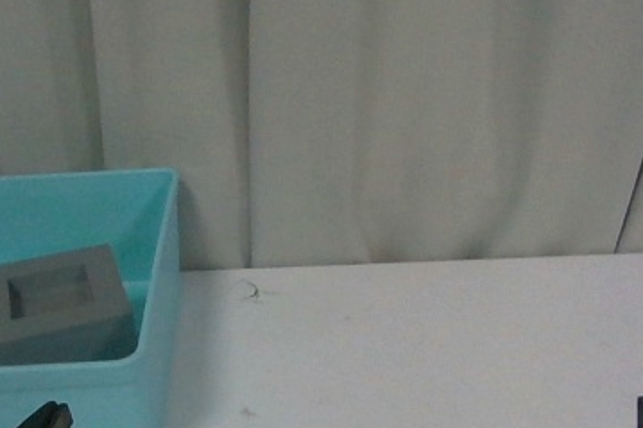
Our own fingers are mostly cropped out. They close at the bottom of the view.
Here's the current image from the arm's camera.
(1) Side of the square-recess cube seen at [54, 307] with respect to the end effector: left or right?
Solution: I'm going with left.
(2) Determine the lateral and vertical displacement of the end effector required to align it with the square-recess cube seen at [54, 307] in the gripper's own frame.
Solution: Move the gripper 14.8 centimeters left and 18.8 centimeters down.
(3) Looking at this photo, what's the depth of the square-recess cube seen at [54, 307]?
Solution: Depth: 45.0 centimeters.
